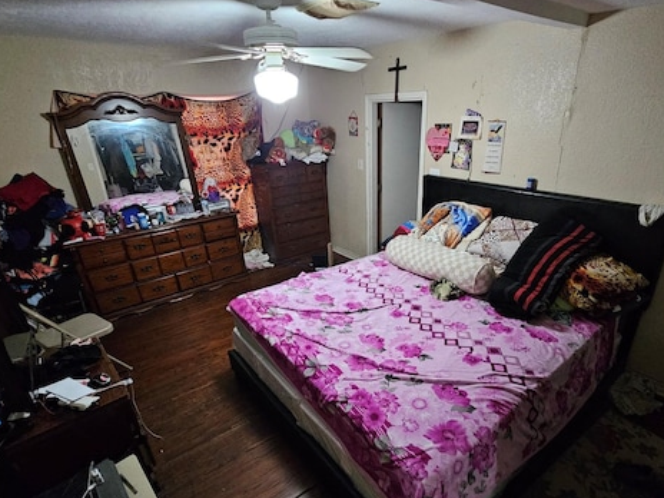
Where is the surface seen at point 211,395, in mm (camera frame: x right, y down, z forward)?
(-824, 1036, 2539)

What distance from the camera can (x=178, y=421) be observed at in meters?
2.34

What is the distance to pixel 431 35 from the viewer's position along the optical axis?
10.3 feet

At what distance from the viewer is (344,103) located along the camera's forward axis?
4286 mm

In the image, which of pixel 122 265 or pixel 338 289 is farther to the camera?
pixel 122 265

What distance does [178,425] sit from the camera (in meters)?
2.31

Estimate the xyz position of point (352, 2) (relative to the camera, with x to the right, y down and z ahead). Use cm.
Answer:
(13, -135, 210)

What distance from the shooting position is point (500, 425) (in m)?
1.36

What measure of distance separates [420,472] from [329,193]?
13.1ft

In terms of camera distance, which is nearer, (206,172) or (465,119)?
(465,119)

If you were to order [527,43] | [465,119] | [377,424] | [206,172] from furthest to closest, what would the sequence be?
[206,172] > [465,119] > [527,43] > [377,424]

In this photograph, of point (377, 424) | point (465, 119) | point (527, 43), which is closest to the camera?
point (377, 424)

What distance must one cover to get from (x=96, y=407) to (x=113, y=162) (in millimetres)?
2817

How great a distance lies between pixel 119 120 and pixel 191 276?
1.61m

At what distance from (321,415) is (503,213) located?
7.05ft

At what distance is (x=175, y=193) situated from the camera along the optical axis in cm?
409

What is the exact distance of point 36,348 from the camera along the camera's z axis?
83.9 inches

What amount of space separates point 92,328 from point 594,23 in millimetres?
3894

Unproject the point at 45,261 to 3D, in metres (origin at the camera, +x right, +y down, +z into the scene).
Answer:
(-2.49, 0.14, 3.48)

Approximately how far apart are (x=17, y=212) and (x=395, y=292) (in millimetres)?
3222

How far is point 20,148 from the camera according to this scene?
11.5 feet

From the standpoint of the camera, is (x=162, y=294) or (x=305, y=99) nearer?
(x=162, y=294)

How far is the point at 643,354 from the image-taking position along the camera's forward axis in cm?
221
